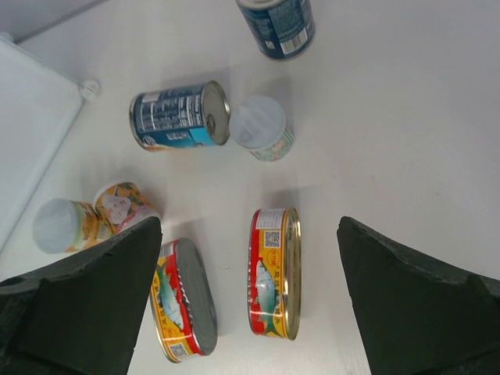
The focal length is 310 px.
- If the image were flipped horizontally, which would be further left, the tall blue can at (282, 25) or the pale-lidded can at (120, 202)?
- The tall blue can.
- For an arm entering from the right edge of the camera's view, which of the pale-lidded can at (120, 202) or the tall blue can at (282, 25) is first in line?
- The tall blue can.
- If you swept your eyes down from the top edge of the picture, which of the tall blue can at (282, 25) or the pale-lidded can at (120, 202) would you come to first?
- The tall blue can.
